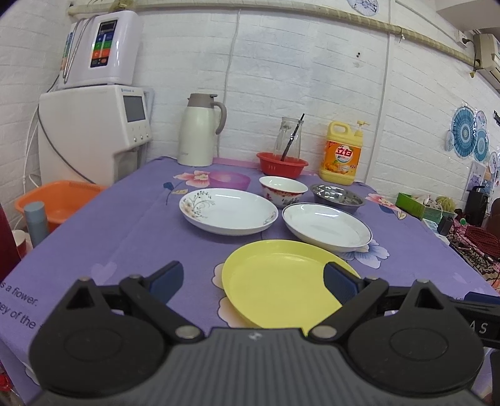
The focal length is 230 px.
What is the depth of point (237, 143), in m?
0.899
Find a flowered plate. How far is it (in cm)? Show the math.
Location: (226, 212)
Edges: (180, 208), (277, 215)
Size in the image = √((277 - 180)² + (215 - 208)²) = 97 px
Real size ≈ 17.5 cm
Depth = focal length · real size / size in the image = 230 · 17.5 / 97 = 41.5 cm
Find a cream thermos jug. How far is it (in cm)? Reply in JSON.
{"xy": [197, 134], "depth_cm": 74.1}
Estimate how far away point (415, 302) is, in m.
0.068
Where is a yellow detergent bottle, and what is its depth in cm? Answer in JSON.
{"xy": [342, 148], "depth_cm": 81.4}
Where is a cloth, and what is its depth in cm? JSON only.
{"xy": [134, 229], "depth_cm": 34.2}
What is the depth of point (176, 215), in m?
0.417
